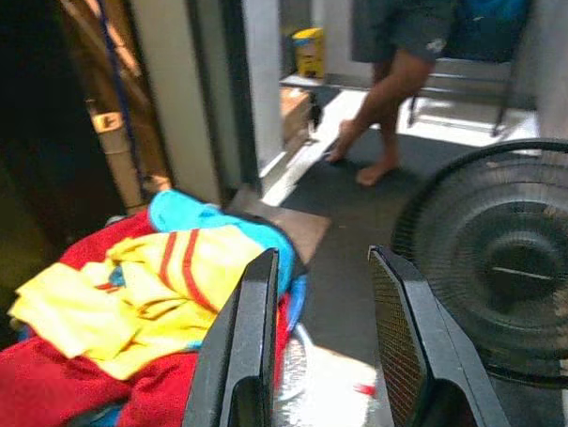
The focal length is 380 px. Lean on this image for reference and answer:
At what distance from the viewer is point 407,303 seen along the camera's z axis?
0.081 meters

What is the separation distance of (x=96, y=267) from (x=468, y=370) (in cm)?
46.0

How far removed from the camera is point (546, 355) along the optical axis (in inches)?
19.18

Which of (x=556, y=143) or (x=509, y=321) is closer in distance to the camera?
(x=556, y=143)

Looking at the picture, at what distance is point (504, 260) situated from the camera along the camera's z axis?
483 mm

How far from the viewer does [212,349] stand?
0.073m

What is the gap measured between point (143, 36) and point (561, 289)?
3.638ft

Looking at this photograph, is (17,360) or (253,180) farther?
(253,180)

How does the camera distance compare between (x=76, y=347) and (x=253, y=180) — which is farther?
(x=253, y=180)

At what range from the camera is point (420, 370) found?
0.229 ft

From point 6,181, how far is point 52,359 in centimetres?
20.5

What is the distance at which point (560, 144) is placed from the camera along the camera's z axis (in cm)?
43.2

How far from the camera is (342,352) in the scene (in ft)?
2.922

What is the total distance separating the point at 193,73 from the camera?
1.006 m

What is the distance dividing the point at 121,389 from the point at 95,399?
0.022 m

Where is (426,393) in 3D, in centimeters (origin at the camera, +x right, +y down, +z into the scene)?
(2.6, 3.3, 6.9)

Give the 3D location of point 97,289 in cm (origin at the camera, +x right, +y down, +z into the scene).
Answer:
(-20.9, 8.5, 42.5)

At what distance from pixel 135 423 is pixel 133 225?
27.9cm

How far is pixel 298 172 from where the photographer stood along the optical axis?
4.832 feet

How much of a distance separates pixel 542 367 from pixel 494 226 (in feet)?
0.637

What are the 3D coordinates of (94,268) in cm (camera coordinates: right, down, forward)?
(-22.4, 6.5, 45.0)

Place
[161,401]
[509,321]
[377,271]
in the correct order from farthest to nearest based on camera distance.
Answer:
1. [509,321]
2. [161,401]
3. [377,271]

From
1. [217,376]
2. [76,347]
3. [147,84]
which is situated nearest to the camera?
[217,376]
